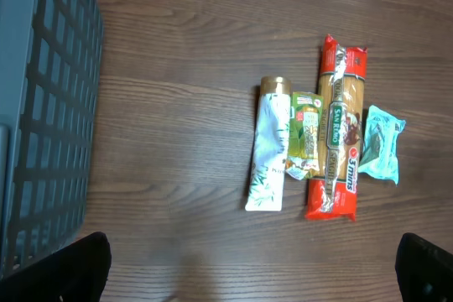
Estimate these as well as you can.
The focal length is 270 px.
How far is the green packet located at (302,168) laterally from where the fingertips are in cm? right: 8.4
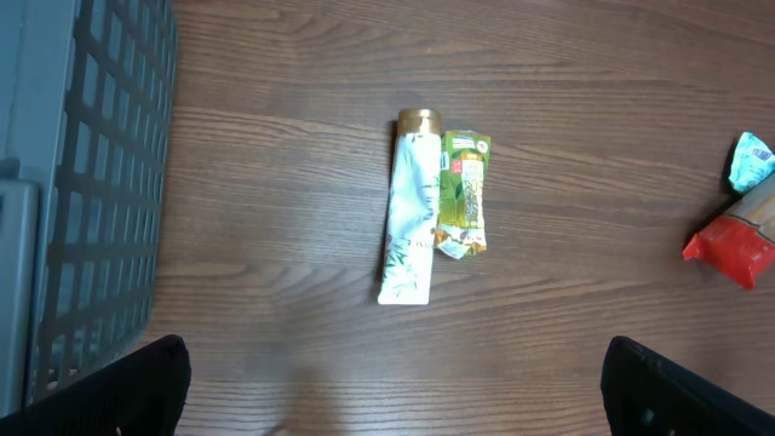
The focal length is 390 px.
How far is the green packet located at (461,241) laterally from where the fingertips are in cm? right: 7.7
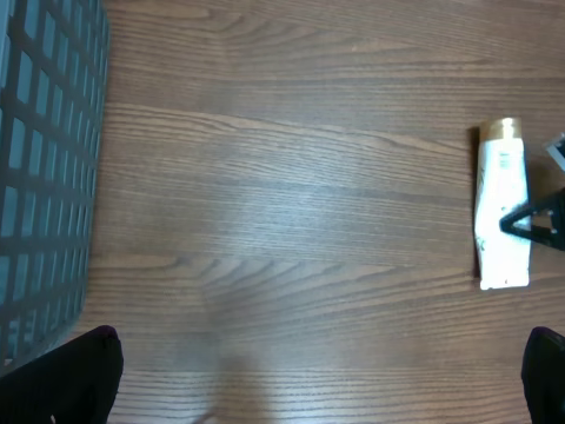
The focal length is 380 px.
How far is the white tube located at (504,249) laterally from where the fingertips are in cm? right: 23.1
